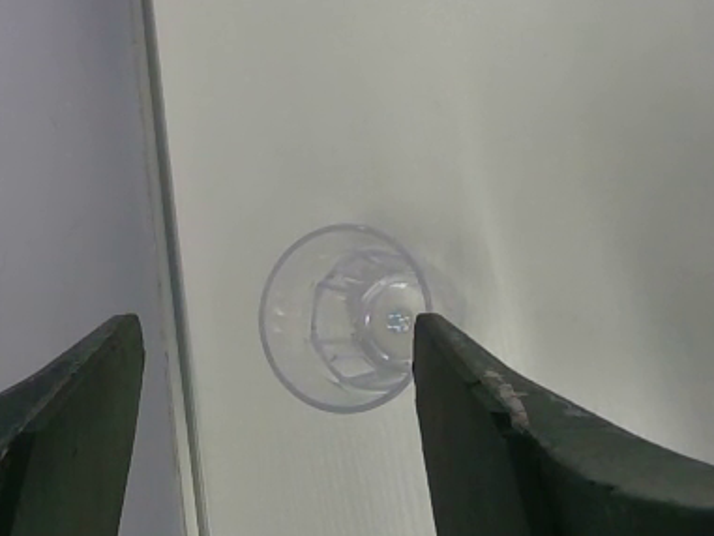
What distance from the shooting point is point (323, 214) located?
1.443ft

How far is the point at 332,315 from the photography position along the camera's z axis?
0.42 m

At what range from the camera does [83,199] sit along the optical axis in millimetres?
490

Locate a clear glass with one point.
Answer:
(345, 317)

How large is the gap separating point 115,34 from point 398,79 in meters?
0.26

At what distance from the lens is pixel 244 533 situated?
44.4 centimetres

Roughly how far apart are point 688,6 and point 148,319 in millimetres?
386

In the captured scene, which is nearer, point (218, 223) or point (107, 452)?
point (107, 452)

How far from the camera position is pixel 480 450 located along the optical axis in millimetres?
100

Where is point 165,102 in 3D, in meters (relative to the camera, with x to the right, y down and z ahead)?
(-0.134, -0.116, 0.497)

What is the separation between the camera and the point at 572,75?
389mm

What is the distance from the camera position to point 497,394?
0.333 ft

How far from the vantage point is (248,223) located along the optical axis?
0.46 meters

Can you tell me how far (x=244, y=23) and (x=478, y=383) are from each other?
0.42 meters

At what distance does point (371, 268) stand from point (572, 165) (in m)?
0.12

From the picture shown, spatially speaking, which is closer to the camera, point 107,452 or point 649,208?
point 107,452

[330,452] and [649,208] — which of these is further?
[330,452]

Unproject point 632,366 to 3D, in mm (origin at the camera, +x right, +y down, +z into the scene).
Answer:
(131, 47, 366)
